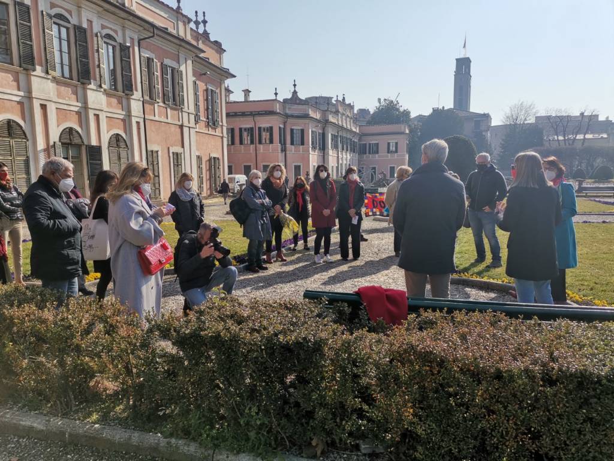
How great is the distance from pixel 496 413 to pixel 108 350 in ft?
8.36

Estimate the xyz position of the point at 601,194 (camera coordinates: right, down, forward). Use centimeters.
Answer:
(2054, -249, 2973)

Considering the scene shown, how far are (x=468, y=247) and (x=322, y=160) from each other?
45161mm

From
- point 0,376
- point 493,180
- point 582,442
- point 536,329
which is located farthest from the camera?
point 493,180

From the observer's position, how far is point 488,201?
8.06 metres

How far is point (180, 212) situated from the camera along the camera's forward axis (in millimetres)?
6797

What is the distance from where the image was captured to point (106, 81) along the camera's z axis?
18891 millimetres

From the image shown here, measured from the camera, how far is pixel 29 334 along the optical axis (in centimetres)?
317

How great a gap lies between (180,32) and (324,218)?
825 inches

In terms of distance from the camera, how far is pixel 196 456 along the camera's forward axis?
264cm

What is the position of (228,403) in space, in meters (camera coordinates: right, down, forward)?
(-0.48, 1.06, 2.61)

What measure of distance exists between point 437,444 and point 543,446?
1.73ft

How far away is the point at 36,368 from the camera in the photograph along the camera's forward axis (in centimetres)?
310

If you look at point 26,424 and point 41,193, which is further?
point 41,193

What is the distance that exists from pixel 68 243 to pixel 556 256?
199 inches

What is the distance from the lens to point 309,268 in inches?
329

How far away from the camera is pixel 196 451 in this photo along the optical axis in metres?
2.65

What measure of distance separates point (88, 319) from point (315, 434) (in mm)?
1906

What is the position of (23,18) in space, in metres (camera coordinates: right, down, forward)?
(-9.78, -7.30, 14.70)

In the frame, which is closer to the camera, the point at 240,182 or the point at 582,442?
the point at 582,442

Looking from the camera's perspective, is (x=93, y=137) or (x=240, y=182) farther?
(x=240, y=182)

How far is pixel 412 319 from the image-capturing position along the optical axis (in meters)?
2.89

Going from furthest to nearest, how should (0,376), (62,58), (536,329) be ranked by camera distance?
(62,58) → (0,376) → (536,329)
